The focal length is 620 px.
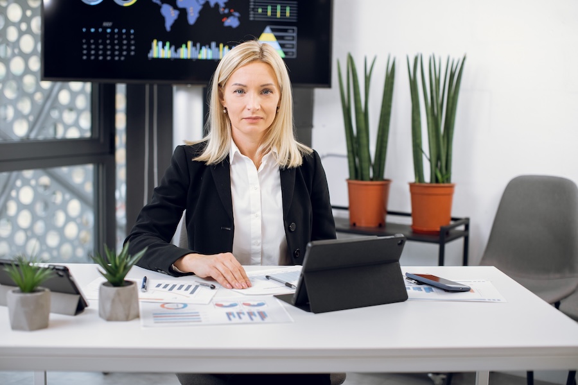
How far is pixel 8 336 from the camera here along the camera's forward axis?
123 centimetres

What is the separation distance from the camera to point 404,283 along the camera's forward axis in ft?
5.56

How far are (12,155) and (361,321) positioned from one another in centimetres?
221

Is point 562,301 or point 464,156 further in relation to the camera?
point 464,156

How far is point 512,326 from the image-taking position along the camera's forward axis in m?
1.38

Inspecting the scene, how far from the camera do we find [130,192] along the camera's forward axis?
355 cm

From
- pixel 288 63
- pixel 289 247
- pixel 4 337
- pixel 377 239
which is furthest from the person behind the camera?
pixel 288 63

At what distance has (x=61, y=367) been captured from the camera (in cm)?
119

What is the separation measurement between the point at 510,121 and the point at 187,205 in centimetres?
189

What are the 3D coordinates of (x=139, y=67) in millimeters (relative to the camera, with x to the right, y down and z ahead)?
(-731, -612, 3055)

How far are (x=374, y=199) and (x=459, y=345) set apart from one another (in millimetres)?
2018

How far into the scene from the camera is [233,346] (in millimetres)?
1202

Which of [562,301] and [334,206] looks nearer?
[562,301]

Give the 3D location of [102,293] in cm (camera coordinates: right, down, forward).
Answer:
(-40, 22, 134)

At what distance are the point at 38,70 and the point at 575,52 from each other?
266 cm

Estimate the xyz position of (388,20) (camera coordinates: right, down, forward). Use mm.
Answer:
(560, -970, 3523)

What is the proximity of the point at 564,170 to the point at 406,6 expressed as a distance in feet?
4.03

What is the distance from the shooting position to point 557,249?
9.57 feet

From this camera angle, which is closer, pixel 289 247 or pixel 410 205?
pixel 289 247

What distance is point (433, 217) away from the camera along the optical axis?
3.11 m

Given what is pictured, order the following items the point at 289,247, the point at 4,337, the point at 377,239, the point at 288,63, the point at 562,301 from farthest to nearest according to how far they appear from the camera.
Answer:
the point at 288,63 > the point at 562,301 > the point at 289,247 > the point at 377,239 > the point at 4,337

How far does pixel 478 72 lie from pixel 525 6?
38cm

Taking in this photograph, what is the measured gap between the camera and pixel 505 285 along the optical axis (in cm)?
175
